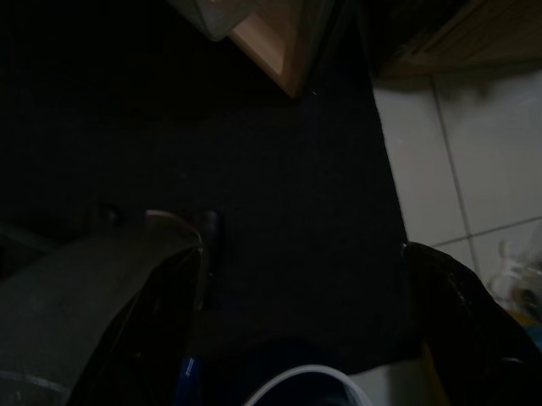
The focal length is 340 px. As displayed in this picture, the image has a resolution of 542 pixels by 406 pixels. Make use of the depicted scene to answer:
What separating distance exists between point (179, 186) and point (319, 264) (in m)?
0.290

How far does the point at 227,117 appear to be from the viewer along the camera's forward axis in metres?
0.620

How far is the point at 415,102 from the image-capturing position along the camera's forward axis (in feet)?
2.130

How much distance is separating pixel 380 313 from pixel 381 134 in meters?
0.331

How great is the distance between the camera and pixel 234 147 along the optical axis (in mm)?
621

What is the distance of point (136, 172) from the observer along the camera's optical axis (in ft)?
2.040

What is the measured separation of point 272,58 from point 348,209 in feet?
0.963

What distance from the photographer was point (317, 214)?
628mm

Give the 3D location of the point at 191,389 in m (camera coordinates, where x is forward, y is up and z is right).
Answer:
(0.581, -0.323, -0.134)

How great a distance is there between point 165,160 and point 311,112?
0.910 feet

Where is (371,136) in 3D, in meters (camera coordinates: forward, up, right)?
(0.637, 0.116, 0.186)

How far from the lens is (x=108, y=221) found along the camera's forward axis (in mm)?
612

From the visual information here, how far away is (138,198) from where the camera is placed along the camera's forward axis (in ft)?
2.039

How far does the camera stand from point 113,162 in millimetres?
623

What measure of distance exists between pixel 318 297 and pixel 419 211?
249 millimetres

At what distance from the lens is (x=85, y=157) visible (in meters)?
0.625

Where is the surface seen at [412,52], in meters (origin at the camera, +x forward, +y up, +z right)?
(0.518, 0.222, 0.214)

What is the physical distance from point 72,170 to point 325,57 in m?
0.489
